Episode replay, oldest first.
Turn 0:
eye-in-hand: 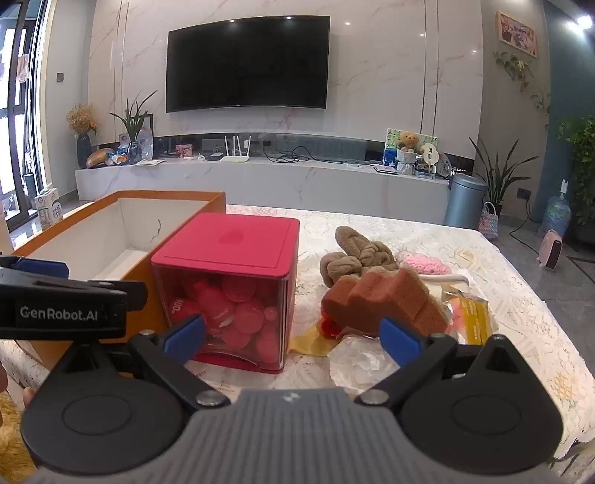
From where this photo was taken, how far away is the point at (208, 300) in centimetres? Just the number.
22
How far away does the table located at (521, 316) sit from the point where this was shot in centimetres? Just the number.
31
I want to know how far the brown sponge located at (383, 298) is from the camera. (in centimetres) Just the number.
17
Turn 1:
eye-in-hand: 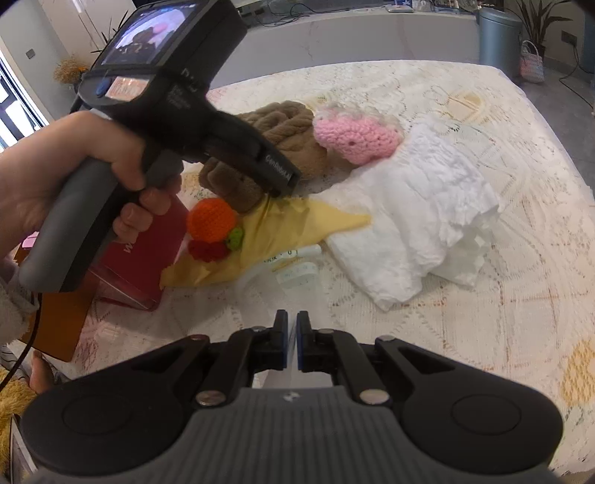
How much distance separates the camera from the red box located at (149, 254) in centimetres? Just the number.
23
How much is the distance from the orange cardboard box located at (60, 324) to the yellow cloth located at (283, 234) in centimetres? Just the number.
26
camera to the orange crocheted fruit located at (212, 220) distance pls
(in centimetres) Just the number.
22
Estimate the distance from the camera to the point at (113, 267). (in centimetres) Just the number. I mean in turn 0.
39
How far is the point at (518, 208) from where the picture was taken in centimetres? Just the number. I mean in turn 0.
182
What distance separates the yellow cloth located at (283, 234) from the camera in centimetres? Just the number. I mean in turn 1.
23
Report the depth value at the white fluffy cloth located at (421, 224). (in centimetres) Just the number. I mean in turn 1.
17
